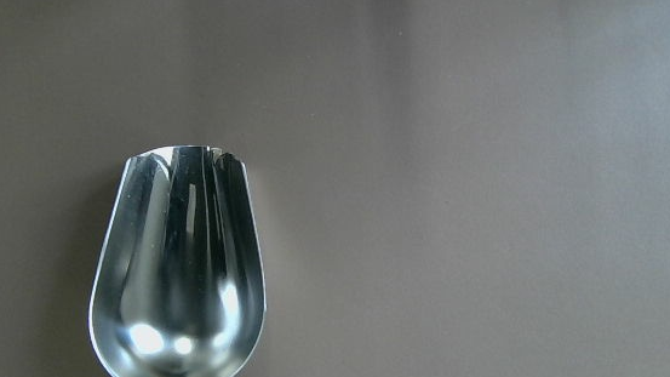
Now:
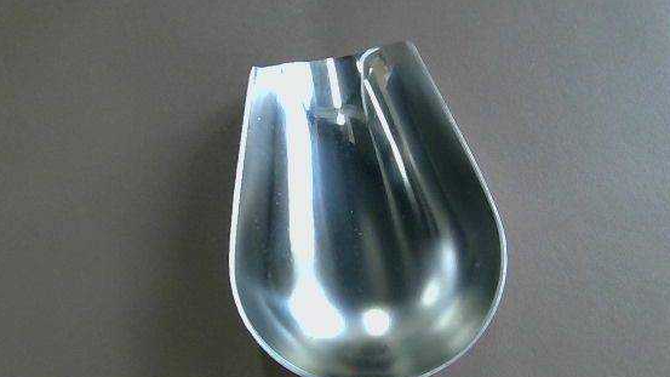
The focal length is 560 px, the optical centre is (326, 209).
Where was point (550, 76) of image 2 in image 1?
[346, 191]
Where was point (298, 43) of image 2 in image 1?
[173, 127]
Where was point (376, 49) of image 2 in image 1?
[225, 151]
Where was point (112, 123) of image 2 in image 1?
[22, 160]
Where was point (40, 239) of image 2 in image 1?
out of view
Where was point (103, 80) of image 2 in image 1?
[19, 125]
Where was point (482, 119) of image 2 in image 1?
[293, 213]
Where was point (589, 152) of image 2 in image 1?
[358, 250]
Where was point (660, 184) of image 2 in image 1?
[397, 281]
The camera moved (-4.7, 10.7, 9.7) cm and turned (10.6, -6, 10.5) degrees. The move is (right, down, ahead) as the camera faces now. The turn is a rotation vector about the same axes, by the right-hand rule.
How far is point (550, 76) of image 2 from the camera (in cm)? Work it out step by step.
In image 1: (346, 191)
Lens distortion: small
Without the rotation = (346, 191) rotated by (-10.6, 6, -10.5) degrees = (411, 286)
Parallax in y = 286 - 76 = 210 px
Pixels from centre = 286 - 209 = 77 px
Depth = (focal length * move down - pixels from centre * move ahead) / parallax = (560 * 10.7 - 77 * 9.7) / 210 = (5992 - 746.9) / 210 = 5245.1 / 210 = 25.0 cm
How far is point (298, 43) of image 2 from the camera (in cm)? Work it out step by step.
In image 1: (173, 127)
Lens distortion: small
Without the rotation = (173, 127) rotated by (-10.6, 6, -10.5) degrees = (232, 254)
Parallax in y = 254 - 43 = 211 px
Pixels from centre = 254 - 209 = 45 px
Depth = (focal length * move down - pixels from centre * move ahead) / parallax = (560 * 10.7 - 45 * 9.7) / 211 = (5992 - 436.5) / 211 = 5555.5 / 211 = 26.3 cm
